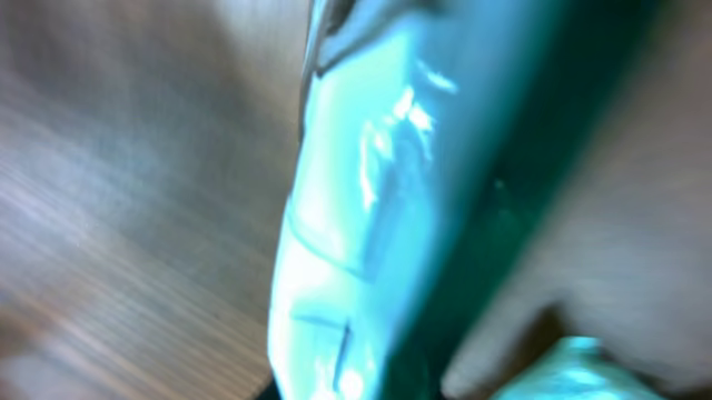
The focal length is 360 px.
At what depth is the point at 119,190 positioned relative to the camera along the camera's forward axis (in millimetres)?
234

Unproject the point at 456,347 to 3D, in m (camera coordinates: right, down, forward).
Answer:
(0.065, 0.093, 0.226)

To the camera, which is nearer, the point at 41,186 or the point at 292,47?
the point at 292,47

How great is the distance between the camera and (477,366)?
227 mm

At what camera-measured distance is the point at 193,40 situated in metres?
0.203

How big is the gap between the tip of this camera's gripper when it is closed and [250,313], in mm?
167

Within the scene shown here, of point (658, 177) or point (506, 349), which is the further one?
point (506, 349)

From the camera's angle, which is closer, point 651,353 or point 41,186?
point 651,353

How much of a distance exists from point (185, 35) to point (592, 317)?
0.933 ft

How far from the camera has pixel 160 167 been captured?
225mm

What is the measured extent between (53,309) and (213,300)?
0.438 ft

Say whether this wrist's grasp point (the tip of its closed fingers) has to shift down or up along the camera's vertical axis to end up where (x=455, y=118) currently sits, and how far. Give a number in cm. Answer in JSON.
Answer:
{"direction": "up", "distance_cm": 7.8}

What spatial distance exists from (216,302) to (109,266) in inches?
3.21

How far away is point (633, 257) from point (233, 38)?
25.1 cm

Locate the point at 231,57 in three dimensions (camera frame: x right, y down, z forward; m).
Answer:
(-0.068, -0.080, 0.202)

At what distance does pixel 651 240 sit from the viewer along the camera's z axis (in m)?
0.192

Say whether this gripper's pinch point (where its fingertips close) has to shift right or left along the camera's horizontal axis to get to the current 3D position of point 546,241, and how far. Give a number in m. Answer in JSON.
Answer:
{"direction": "right", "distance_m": 0.109}

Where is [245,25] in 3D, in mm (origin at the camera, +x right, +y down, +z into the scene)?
(-59, -96, 197)

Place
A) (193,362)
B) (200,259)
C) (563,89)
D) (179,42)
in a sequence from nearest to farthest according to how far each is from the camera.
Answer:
1. (563,89)
2. (179,42)
3. (200,259)
4. (193,362)

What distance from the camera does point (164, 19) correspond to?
0.666 feet

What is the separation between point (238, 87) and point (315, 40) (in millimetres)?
52

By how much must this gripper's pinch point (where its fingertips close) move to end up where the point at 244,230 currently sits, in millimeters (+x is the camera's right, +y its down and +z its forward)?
(-68, -15, 132)

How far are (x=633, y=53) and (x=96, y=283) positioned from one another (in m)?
0.356

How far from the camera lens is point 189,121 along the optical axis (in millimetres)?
215

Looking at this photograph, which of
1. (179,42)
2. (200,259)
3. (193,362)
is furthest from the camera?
(193,362)

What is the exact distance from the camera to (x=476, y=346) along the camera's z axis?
22.4 cm

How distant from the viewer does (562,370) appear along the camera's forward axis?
8.40 inches
